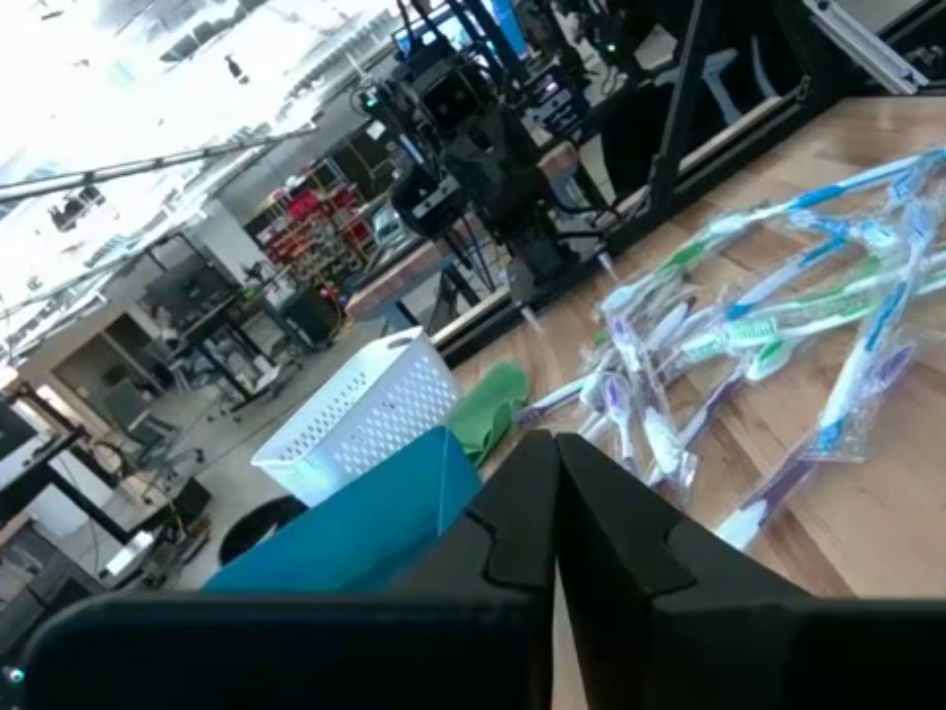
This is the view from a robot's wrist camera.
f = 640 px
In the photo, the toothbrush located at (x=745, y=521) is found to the right of the gripper.
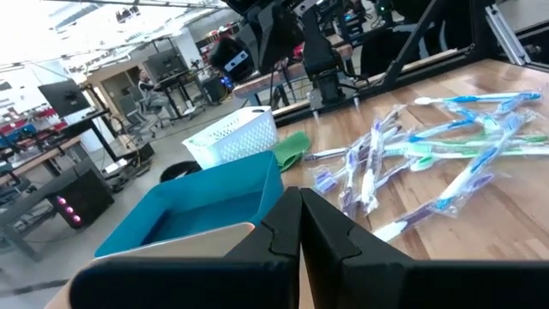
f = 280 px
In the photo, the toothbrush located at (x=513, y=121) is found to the right of the gripper.
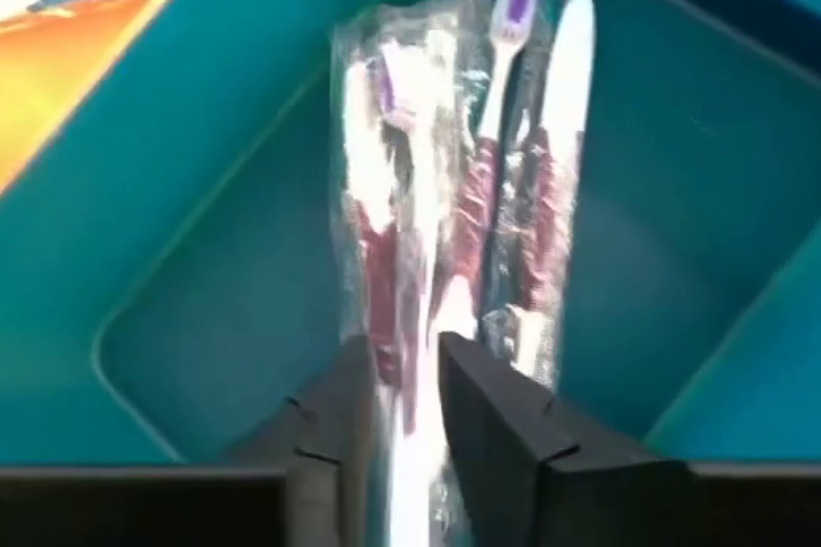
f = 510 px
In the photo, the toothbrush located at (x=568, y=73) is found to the right of the gripper.
